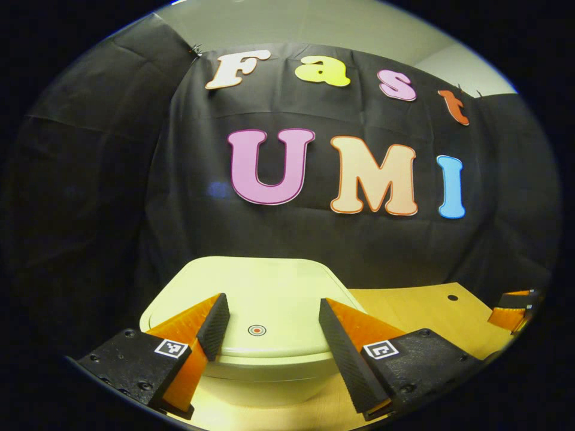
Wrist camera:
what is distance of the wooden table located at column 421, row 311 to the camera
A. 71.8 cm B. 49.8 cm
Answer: B
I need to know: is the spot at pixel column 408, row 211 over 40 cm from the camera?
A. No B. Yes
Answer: B
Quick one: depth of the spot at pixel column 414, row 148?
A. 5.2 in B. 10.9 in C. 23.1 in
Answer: C
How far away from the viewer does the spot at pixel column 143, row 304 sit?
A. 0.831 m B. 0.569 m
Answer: B
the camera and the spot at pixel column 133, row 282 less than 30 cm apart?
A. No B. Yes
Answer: A
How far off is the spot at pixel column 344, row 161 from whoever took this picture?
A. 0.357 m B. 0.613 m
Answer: B
